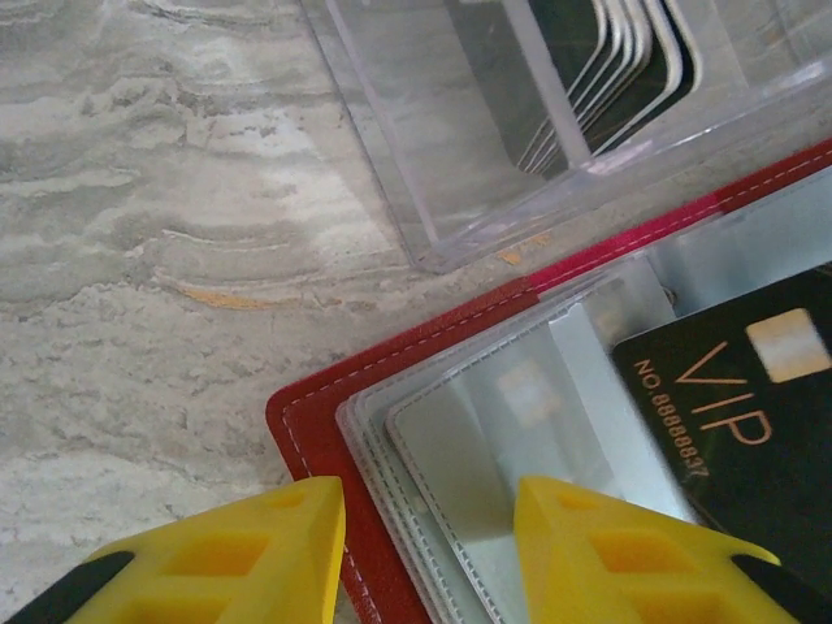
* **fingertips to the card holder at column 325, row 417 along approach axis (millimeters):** 13
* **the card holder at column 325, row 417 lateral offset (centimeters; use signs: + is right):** -2
